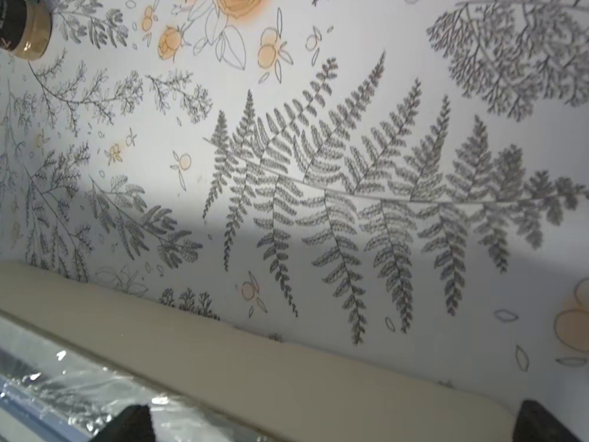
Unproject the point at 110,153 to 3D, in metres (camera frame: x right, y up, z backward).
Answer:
(-0.111, 0.039, -0.249)

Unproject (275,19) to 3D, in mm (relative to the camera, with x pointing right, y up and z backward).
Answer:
(-8, 86, -178)

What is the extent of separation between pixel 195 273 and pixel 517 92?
0.16 m

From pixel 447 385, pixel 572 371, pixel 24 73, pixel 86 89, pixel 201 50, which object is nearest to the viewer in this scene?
pixel 572 371

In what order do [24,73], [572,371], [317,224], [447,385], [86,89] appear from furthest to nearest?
[24,73]
[86,89]
[317,224]
[447,385]
[572,371]

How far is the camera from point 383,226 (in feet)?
0.47

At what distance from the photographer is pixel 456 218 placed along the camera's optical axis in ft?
0.42

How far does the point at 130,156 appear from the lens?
9.32 inches

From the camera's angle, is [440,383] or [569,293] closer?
[569,293]

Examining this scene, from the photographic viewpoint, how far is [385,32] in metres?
0.15

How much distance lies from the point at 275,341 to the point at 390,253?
61mm

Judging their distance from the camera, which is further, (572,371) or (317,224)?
(317,224)

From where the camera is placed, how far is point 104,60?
0.845ft

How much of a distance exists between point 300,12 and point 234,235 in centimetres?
9.8

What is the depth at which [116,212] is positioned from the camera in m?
0.24

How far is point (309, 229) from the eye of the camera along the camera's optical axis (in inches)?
6.42

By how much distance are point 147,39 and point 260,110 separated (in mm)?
100

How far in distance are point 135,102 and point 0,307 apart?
0.12 meters

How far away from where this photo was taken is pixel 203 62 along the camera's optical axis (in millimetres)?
204

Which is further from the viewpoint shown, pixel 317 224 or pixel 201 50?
pixel 201 50

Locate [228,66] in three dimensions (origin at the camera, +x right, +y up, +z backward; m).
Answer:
(-0.031, 0.071, -0.194)

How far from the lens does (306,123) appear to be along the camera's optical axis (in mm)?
166

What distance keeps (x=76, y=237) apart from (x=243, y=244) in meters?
0.14
